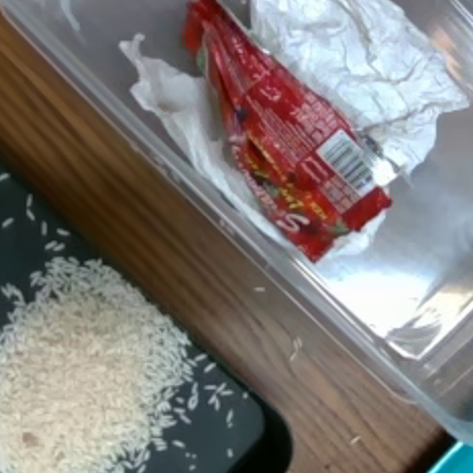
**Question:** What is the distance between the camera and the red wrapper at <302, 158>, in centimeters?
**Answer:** ~31.5 cm

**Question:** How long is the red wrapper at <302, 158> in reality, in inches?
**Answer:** ~5.1 in

